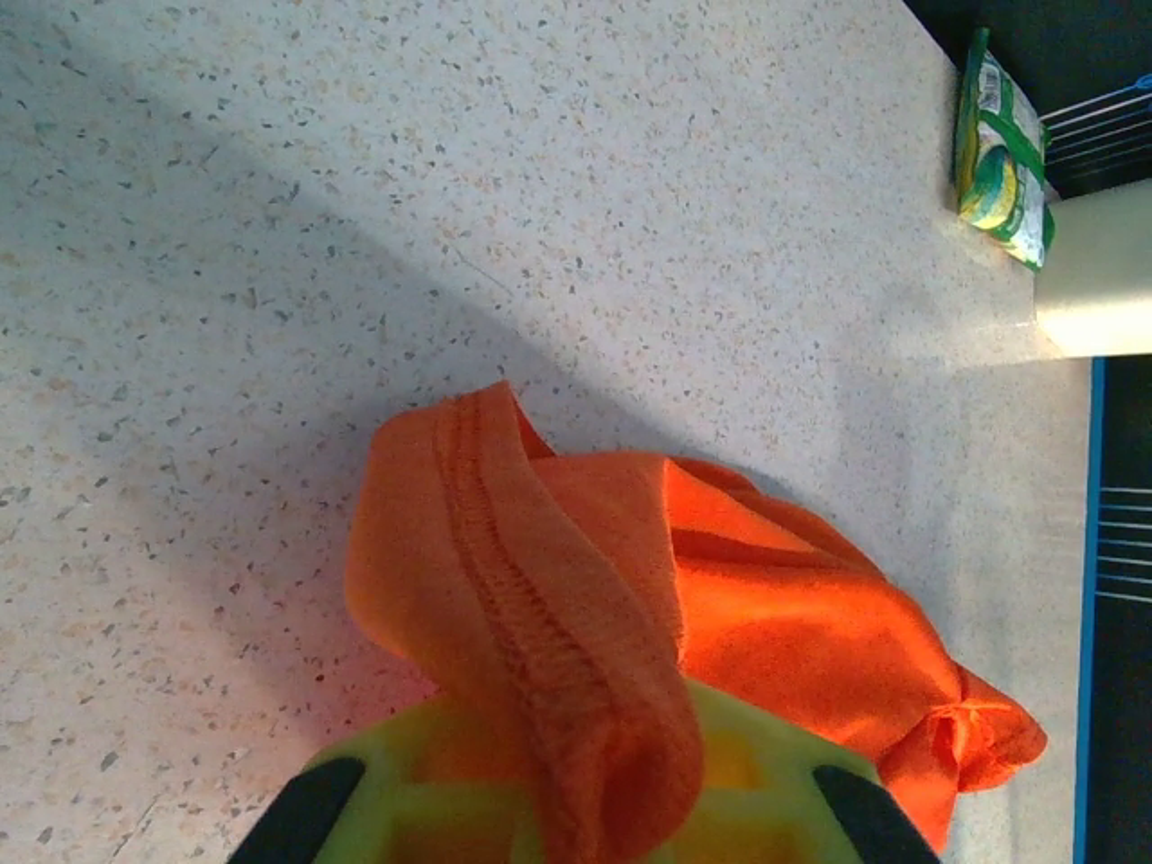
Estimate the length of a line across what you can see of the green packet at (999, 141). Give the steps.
Physical size ≈ 13.9 cm
Edge pixels: (993, 59), (1008, 253)
Size in the image = √((1008 − 993)² + (253 − 59)²) = 195 px
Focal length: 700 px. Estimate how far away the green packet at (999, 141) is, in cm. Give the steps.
Distance = focal length × physical size / size in the image = 700 × 13.9 / 195 = 49.9 cm
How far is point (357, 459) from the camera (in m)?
0.22
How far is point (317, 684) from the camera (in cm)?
20.9
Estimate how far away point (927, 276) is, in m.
0.47
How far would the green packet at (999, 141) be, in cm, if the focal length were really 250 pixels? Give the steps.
Distance = focal length × physical size / size in the image = 250 × 13.9 / 195 = 17.8 cm
